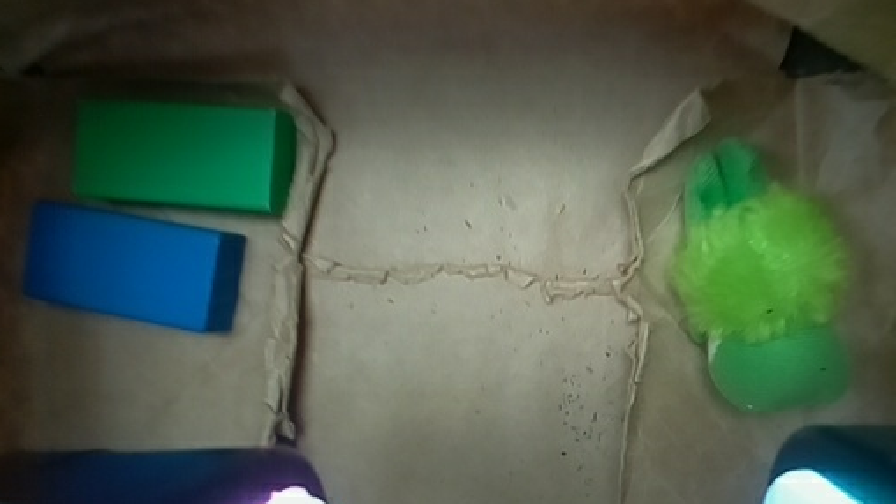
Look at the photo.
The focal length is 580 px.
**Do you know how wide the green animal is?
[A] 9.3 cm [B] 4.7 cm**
B

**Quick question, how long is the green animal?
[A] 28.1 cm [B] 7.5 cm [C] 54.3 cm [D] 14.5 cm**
B

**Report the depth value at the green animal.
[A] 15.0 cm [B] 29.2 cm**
A

